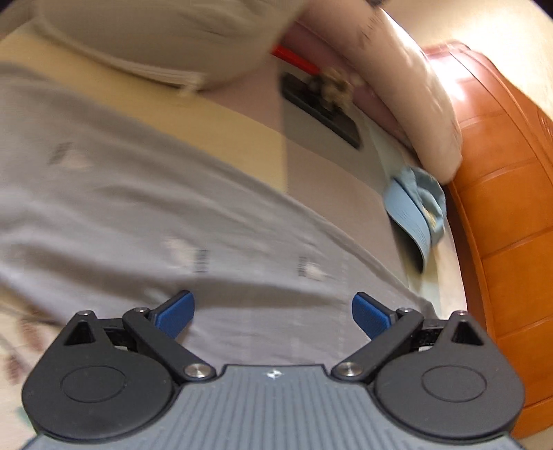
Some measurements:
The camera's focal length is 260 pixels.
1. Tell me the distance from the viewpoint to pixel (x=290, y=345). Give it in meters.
Roughly 0.180 meters
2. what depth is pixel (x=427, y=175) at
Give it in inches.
Roughly 18.1 inches
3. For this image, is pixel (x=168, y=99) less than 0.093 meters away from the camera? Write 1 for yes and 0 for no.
0
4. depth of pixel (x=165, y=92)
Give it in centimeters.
Roughly 19.5 centimeters
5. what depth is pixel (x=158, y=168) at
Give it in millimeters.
Roughly 167 millimeters
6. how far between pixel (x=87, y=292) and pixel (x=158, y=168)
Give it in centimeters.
Roughly 9.9 centimeters
